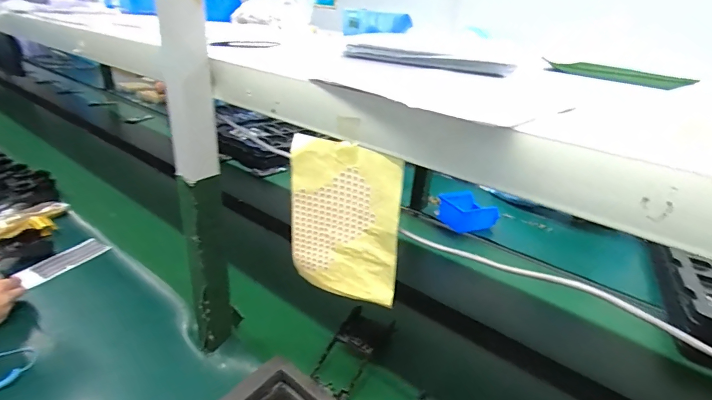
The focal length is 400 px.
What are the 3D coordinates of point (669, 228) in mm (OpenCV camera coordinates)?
(191, 17, 241)

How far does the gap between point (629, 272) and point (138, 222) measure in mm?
1348

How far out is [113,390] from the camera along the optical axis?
61.4 cm

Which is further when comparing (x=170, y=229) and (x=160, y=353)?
(x=170, y=229)

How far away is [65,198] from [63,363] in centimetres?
67.8

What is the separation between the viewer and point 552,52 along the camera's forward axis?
4.217 ft

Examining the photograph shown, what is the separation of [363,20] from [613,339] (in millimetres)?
900

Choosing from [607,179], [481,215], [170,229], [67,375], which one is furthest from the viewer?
[170,229]

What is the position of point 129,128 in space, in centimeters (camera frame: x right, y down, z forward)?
(-106.5, -33.8, 186.2)

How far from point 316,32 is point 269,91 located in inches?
27.25

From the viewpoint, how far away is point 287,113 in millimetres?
422

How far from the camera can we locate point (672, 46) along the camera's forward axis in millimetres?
1290

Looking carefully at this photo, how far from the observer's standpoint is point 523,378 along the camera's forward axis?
0.702m

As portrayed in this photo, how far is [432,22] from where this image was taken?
1.122 meters

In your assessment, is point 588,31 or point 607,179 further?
point 588,31

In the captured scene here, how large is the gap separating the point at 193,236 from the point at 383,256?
0.289 m

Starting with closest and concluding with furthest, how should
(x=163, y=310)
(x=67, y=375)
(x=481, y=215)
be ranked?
(x=67, y=375) < (x=163, y=310) < (x=481, y=215)

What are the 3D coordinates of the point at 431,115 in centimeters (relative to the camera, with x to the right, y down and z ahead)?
(5.8, -6.5, 30.6)

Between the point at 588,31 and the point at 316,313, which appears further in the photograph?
the point at 588,31

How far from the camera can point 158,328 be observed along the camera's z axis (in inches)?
27.63

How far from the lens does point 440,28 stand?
1138mm

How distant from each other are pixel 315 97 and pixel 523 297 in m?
0.820

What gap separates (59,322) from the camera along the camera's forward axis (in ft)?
2.325
